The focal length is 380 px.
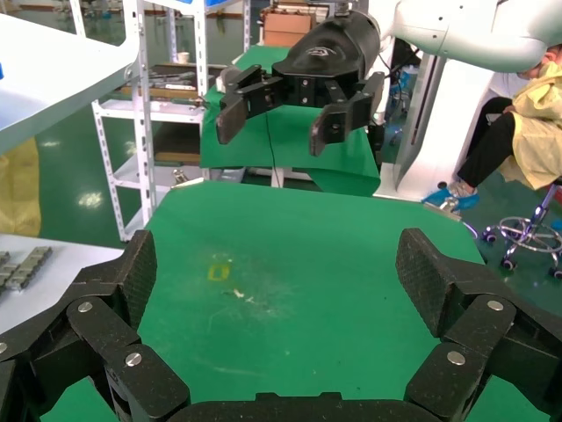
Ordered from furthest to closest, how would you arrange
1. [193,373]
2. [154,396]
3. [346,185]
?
[346,185] → [193,373] → [154,396]

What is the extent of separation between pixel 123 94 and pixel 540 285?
193.8 centimetres

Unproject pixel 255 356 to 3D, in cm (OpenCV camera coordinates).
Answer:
(-3.0, 16.7, 43.5)

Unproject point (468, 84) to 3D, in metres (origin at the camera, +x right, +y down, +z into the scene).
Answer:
(0.695, -0.470, 1.486)

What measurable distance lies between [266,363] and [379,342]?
14.2 cm

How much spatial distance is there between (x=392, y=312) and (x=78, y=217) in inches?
66.89

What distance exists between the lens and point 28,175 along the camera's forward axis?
0.689m

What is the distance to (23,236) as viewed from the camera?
67.9 cm

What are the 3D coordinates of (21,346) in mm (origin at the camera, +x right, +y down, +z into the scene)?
(-64, 33, 88)

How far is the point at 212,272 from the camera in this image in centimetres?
53.9

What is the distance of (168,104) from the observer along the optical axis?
131.9cm

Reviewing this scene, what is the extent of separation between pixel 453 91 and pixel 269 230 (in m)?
1.201

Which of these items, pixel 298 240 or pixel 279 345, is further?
pixel 298 240

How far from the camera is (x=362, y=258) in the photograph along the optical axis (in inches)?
23.40

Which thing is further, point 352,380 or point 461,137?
point 461,137

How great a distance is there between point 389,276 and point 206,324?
27.3cm

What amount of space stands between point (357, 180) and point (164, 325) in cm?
84.8

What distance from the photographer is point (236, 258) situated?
0.567 m

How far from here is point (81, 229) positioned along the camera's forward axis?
171.4 centimetres

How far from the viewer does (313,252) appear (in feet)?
1.955

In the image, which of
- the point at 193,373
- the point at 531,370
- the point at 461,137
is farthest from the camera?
the point at 461,137

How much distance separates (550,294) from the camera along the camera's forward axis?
69.03 inches

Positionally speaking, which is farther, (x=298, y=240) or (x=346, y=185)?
(x=346, y=185)
